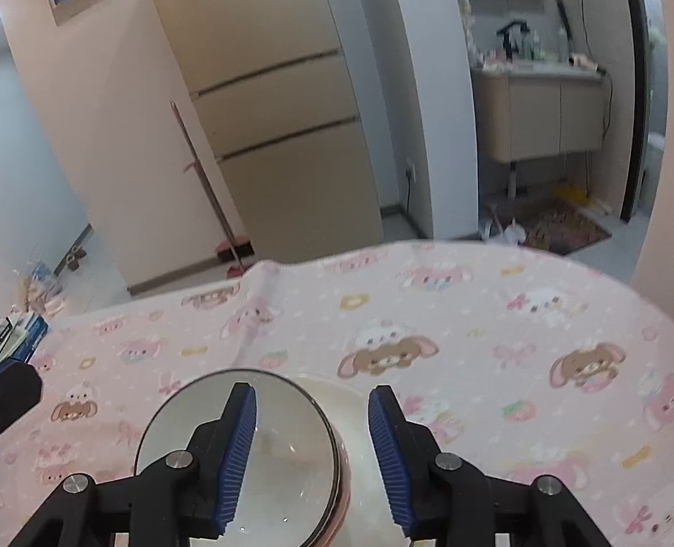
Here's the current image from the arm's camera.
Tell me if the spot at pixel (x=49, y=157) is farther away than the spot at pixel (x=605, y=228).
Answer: yep
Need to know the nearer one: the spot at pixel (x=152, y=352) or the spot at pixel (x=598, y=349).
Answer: the spot at pixel (x=598, y=349)
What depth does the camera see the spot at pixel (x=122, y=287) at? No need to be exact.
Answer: around 2.0 m
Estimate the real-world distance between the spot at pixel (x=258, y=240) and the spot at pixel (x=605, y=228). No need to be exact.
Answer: around 1.8 m
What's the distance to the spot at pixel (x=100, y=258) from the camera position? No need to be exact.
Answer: around 2.5 m
